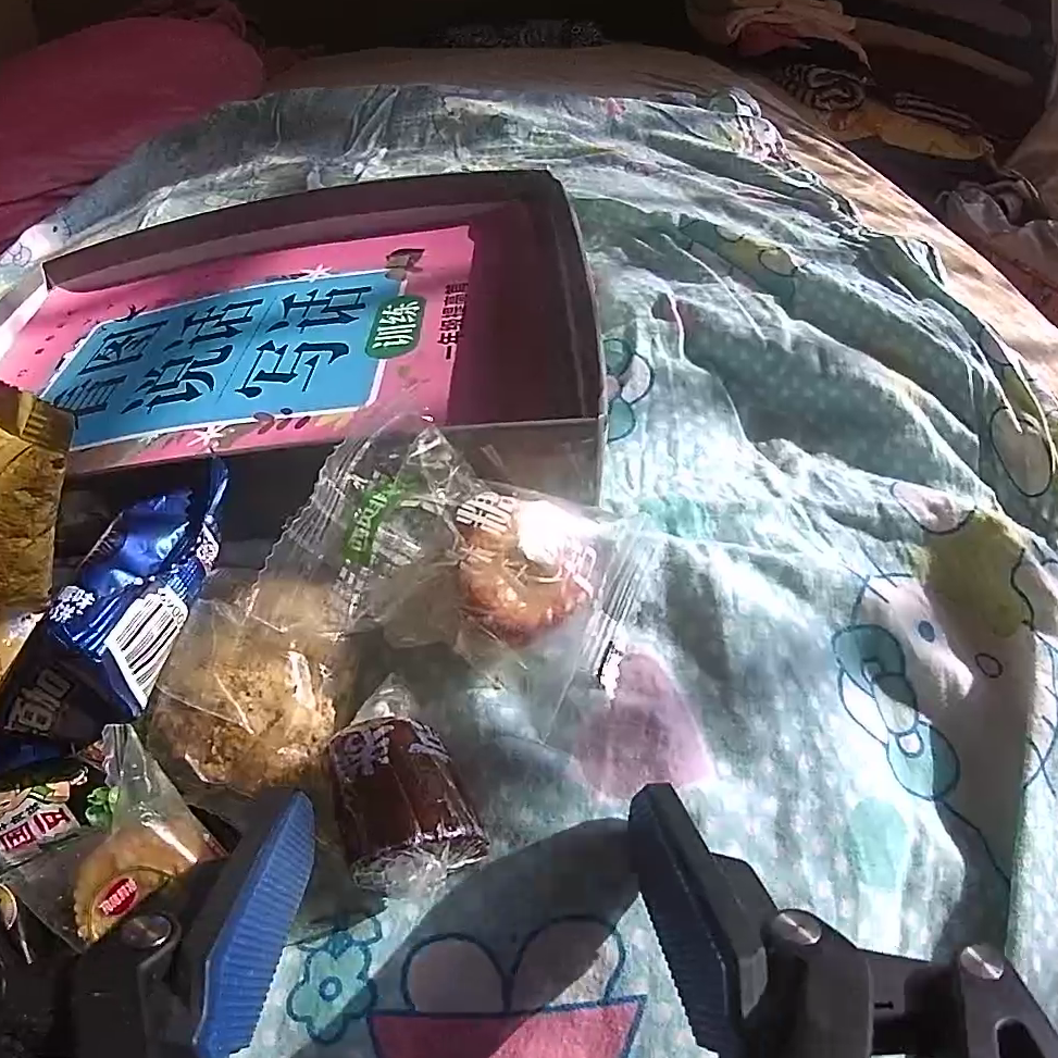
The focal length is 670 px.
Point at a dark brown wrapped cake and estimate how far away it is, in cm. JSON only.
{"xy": [399, 789], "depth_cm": 12.1}
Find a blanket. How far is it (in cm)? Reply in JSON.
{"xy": [861, 515], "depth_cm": 17.4}
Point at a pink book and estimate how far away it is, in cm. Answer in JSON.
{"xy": [263, 343], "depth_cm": 23.9}
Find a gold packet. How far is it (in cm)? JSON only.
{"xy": [4, 560], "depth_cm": 12.6}
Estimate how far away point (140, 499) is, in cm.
13.8
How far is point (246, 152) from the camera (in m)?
0.476
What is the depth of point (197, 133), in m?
0.511
